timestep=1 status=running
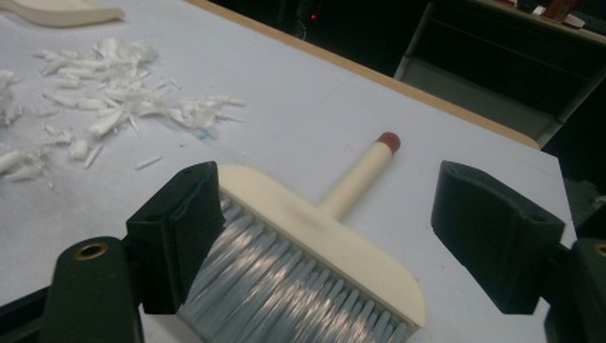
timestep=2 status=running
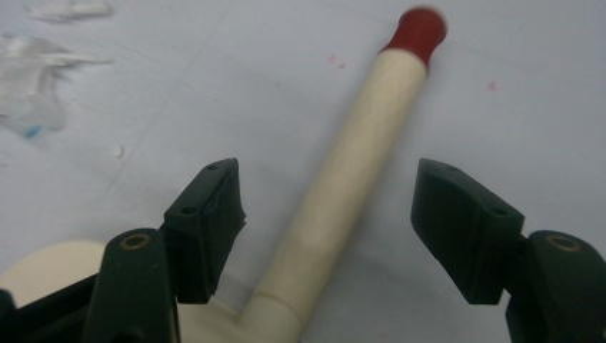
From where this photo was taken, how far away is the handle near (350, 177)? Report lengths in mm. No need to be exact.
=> 120
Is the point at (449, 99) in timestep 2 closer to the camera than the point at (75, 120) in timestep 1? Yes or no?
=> yes
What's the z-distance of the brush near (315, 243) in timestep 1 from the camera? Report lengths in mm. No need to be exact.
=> 185
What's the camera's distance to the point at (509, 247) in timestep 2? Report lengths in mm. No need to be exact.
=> 68
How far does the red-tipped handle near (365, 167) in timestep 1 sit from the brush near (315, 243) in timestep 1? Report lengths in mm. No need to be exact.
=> 107
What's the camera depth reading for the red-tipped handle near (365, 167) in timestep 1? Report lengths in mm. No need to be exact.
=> 270
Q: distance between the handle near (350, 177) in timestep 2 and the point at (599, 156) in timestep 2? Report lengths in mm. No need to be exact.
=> 118
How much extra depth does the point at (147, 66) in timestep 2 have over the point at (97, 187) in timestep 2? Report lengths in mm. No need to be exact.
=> 20
